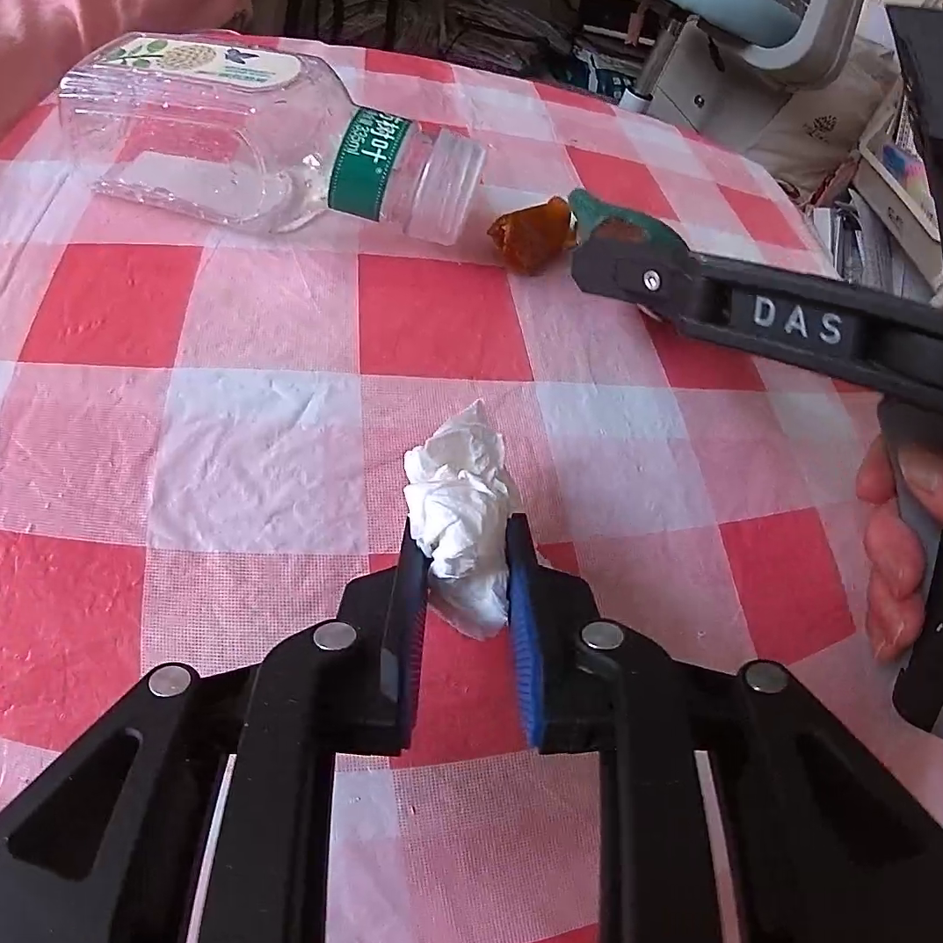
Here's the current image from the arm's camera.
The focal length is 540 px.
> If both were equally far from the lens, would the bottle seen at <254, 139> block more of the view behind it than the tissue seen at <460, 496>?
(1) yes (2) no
(1)
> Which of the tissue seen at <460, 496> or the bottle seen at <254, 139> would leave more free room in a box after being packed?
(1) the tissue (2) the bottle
(1)
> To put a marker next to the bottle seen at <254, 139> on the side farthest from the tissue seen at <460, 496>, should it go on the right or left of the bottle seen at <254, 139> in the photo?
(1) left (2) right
(1)
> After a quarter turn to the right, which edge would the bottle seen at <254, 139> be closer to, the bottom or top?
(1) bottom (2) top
(2)
